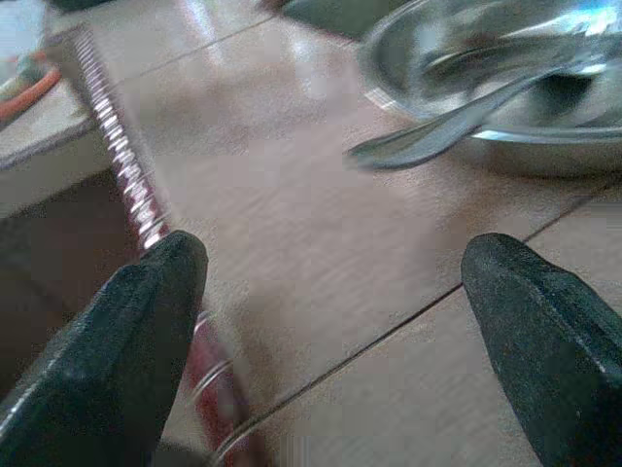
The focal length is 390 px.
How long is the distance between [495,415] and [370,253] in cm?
5.4

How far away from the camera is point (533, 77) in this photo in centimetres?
14.4

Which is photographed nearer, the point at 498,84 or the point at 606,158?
the point at 606,158

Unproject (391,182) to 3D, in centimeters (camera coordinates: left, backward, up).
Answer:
(-2.9, -13.9, 1.6)

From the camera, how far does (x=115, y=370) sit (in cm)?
5.7

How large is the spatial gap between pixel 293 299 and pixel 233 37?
0.254 meters

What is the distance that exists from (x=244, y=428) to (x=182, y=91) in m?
0.219

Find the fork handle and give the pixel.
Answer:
[428, 135]

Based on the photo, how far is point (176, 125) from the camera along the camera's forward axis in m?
0.220

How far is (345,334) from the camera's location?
0.104m

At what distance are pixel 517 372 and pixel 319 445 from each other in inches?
1.76

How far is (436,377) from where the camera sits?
9.0 centimetres

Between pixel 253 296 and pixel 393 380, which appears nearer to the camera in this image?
pixel 393 380

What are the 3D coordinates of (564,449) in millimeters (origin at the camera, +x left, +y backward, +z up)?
(-41, -63, -36)

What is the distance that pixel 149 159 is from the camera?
0.673 feet

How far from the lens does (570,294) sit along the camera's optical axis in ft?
0.222

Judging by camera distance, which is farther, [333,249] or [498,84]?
[498,84]

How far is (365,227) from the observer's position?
0.128 meters
